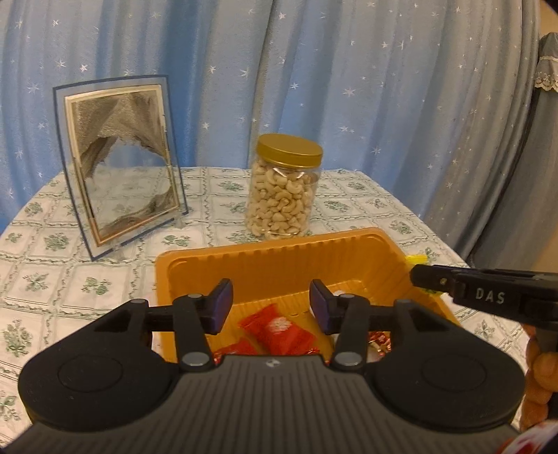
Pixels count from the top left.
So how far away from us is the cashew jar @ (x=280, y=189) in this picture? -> It's 13.4 inches away.
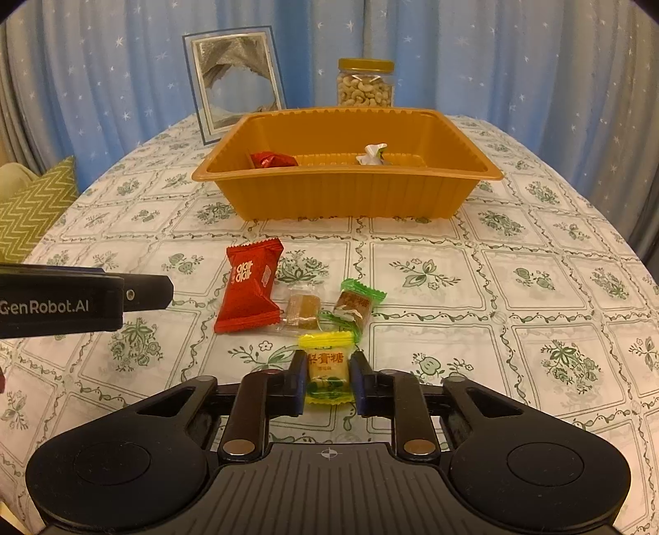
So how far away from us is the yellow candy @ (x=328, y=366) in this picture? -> It's 5.3 inches away.
